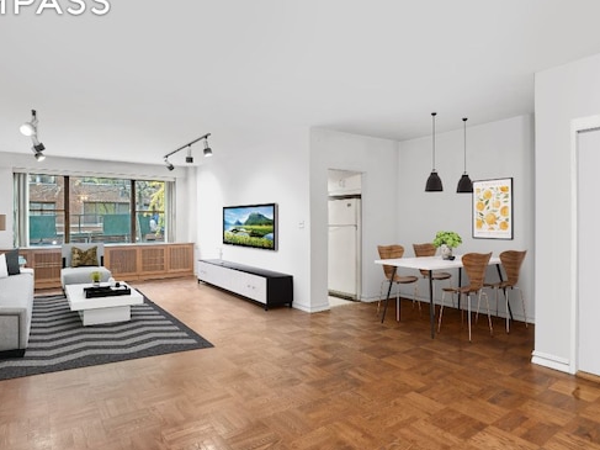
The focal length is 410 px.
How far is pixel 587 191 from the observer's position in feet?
11.7

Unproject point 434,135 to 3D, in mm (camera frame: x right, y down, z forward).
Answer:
(2023, -1360, 6382)

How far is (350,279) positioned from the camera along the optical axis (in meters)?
6.89

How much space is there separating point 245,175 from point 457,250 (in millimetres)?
3734

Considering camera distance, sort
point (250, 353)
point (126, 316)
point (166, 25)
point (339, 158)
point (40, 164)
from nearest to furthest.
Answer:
point (166, 25)
point (250, 353)
point (126, 316)
point (339, 158)
point (40, 164)

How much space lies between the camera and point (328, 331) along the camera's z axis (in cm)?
491

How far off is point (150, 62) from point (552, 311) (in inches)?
159

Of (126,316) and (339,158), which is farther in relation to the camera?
(339,158)

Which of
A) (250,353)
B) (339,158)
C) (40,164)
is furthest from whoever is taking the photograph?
(40,164)

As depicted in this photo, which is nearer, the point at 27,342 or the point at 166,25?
the point at 166,25

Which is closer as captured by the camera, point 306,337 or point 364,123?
point 306,337

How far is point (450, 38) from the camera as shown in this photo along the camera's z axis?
3.06 m

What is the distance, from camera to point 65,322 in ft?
16.7

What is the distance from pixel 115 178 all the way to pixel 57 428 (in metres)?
7.21

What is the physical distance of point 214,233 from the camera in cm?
866

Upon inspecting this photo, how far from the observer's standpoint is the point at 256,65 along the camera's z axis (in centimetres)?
349

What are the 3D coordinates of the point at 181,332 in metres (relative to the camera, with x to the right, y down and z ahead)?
(-1.38, 1.25, 4.75)

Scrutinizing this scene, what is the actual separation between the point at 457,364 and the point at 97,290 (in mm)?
4262

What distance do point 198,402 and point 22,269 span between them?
5.58 metres

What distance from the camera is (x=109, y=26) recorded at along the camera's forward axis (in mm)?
2733

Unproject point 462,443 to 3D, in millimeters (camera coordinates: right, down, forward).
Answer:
(952, 1283, 2474)

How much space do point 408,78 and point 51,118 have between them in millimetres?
4296

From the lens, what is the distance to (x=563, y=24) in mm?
2877
